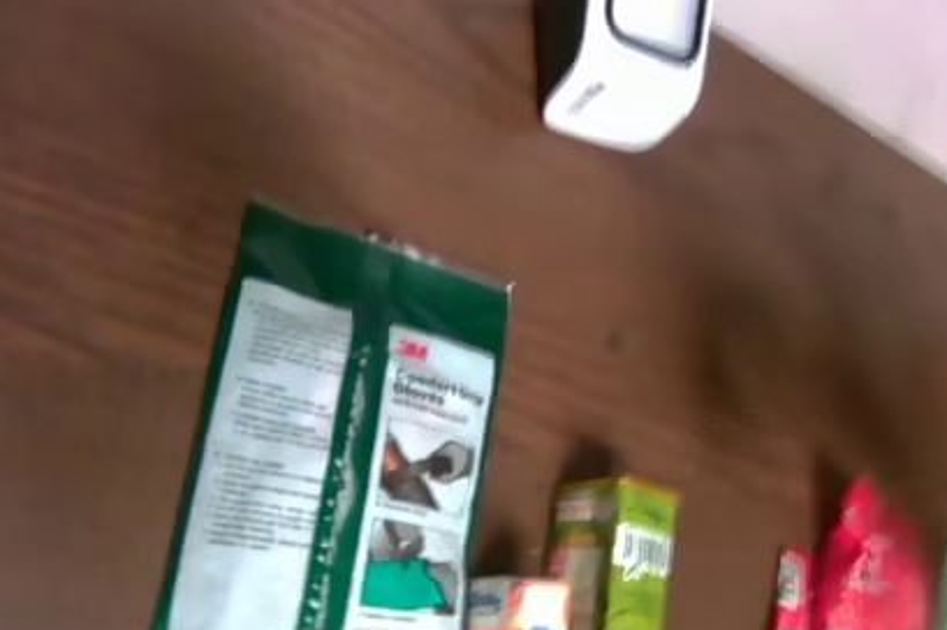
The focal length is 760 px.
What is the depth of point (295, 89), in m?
0.371
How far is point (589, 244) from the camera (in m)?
0.460
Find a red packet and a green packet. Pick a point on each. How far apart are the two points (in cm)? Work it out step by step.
Red packet: pixel (793, 589), depth ≈ 49.4 cm
Green packet: pixel (355, 371), depth ≈ 35.2 cm
Offset across the image ≈ 28.7 cm
Depth offset = 49.4 - 35.2 = 14.2 cm
Total distance = sqrt(offset across the image^2 + depth offset^2) = sqrt(28.7^2 + 14.2^2) = 32.0 cm
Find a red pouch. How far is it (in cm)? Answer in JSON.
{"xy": [869, 628], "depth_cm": 50.0}
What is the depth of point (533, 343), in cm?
42.4
